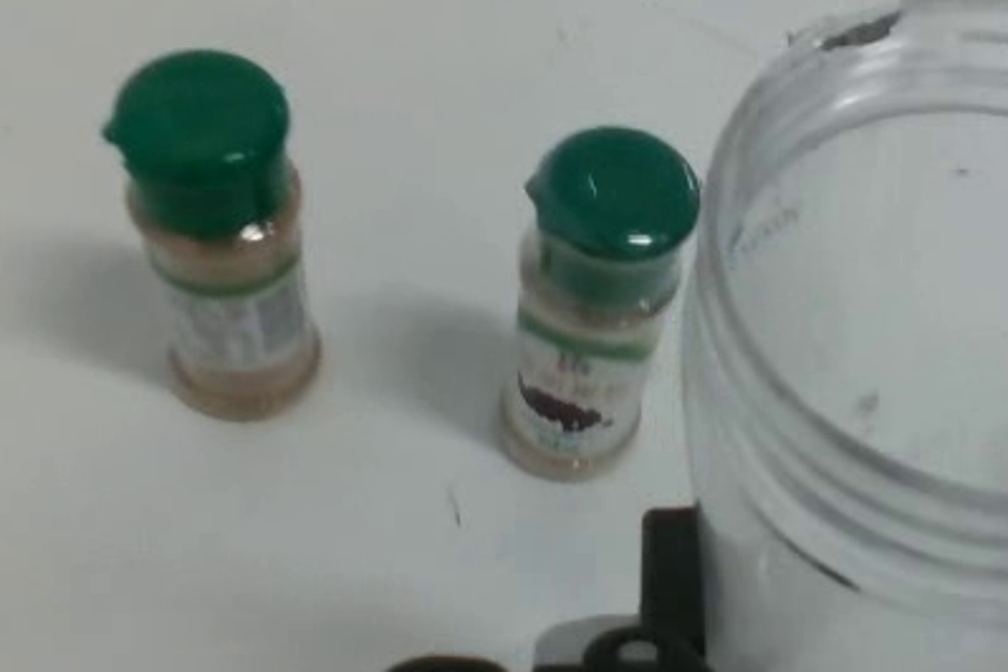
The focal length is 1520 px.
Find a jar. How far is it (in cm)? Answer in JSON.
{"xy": [198, 127], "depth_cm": 32.4}
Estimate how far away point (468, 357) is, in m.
0.422
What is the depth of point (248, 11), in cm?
47.7
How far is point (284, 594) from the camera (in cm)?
37.8
